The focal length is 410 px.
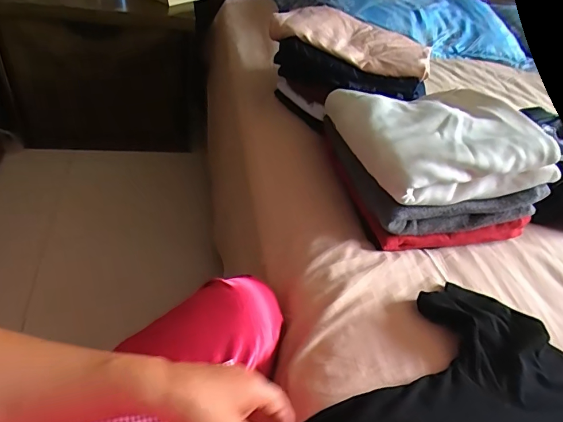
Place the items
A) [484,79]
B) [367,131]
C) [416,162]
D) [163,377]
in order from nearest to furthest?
[163,377]
[416,162]
[367,131]
[484,79]

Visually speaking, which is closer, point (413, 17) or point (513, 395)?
point (513, 395)

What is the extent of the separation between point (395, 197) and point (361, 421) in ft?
0.86

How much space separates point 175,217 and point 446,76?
3.987 feet

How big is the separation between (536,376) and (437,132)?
0.32 meters

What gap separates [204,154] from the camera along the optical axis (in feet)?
5.32

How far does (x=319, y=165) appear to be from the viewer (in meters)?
0.94

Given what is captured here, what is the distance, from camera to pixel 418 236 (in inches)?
23.40

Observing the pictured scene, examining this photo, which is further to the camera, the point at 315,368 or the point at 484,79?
the point at 484,79

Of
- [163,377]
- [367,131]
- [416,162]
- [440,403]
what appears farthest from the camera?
[367,131]

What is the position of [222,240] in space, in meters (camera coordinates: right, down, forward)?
(-0.263, 0.132, 1.832)

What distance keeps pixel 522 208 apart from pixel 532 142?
0.311ft

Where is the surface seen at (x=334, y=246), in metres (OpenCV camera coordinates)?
(0.074, 0.050, 0.580)

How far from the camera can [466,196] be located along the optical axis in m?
0.56

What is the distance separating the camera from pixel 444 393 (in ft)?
1.44

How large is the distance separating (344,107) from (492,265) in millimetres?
323

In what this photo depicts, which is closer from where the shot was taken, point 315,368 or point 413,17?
point 315,368

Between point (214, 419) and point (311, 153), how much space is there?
2.330ft

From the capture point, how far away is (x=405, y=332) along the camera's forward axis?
49.3 centimetres

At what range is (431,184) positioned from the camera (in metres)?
0.52

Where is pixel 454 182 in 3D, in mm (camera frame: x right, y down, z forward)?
(226, -37, 538)

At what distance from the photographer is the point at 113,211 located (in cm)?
180.3

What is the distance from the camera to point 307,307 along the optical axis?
513 mm
